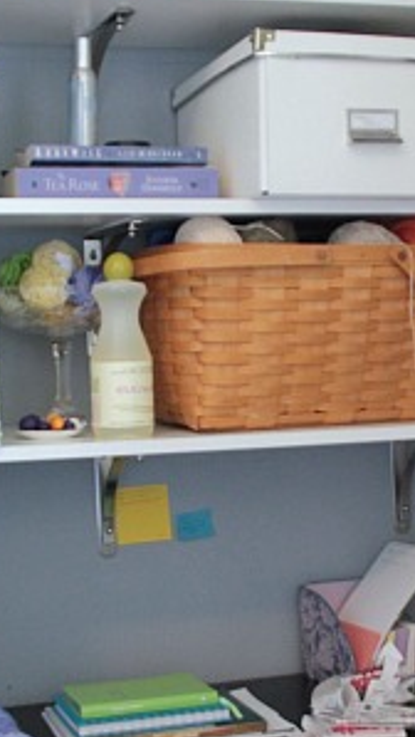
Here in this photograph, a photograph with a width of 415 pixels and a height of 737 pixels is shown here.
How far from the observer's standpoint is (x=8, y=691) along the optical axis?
2.19 metres

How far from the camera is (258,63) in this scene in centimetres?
195

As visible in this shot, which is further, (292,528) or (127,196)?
(292,528)

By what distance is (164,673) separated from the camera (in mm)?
2268

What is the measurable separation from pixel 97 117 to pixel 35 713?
2.94 ft

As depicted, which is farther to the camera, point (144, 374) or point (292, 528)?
point (292, 528)

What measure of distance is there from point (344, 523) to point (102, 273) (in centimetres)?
63

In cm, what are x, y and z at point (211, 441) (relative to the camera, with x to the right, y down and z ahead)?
(0, 10, 193)

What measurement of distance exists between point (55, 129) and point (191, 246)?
39cm

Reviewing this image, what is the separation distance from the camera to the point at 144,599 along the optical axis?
226 centimetres

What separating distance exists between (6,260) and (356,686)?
802mm

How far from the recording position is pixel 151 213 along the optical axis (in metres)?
1.93

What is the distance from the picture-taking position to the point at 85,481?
7.30ft

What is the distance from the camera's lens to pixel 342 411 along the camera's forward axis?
2.04m

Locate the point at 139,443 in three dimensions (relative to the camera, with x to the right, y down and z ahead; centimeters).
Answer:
(-9, 10, 190)

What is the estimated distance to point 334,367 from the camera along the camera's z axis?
2.02 meters

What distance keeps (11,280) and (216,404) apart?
1.12 ft

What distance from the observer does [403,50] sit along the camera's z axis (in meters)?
2.01

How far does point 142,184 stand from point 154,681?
28.4 inches

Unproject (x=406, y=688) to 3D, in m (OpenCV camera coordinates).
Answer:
(0.29, 0.47, 2.07)

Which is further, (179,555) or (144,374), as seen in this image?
(179,555)
